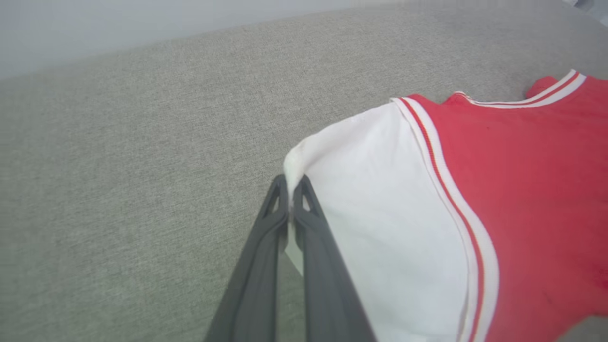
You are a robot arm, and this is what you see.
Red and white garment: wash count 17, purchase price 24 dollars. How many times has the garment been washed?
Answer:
The garment has been washed 17 times.
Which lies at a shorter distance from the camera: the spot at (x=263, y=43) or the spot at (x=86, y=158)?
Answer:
spot at (x=86, y=158)
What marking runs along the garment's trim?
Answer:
The trim has a thin red stripe running between white bands.
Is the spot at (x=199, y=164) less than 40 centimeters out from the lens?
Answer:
Yep.
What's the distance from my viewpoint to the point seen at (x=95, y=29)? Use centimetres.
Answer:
33.4
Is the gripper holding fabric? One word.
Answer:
Yes
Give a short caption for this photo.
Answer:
Gripper pinching a red and white garment
